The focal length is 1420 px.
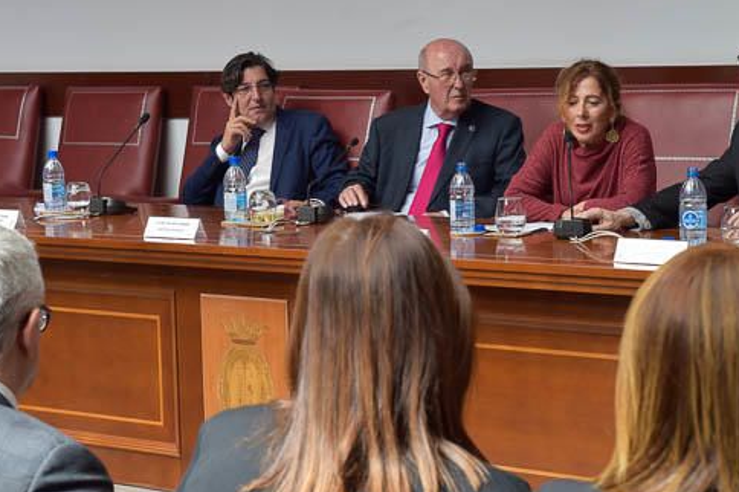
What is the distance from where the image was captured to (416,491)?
4.76 feet

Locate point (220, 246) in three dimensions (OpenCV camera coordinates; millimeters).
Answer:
(-362, 2, 3475)

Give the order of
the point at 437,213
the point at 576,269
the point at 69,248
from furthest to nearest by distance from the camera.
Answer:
the point at 437,213, the point at 69,248, the point at 576,269

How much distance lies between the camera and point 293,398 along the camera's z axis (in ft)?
5.04

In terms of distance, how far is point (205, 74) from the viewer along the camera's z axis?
608 centimetres

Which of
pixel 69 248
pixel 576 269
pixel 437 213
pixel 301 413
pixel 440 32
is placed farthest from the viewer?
pixel 440 32

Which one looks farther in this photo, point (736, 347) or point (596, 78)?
point (596, 78)

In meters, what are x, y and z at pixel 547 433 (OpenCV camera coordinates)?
(0.39, 0.41, 3.13)

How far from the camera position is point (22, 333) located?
1774 mm

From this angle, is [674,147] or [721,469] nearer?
[721,469]

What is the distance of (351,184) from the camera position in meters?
4.88

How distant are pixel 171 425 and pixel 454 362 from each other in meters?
2.29

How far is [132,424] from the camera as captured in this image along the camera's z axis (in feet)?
12.4

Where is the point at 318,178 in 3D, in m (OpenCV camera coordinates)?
(-0.18, -0.24, 5.01)

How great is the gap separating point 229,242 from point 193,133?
7.50 feet

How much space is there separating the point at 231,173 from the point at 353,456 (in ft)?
9.07

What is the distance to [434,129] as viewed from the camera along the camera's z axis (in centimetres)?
479

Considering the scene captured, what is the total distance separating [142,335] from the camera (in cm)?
372

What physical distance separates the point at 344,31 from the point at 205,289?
248 cm

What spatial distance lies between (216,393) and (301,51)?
2.65 meters

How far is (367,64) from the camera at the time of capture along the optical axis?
5.80 meters

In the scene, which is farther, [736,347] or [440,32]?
[440,32]

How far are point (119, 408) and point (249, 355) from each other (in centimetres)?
48
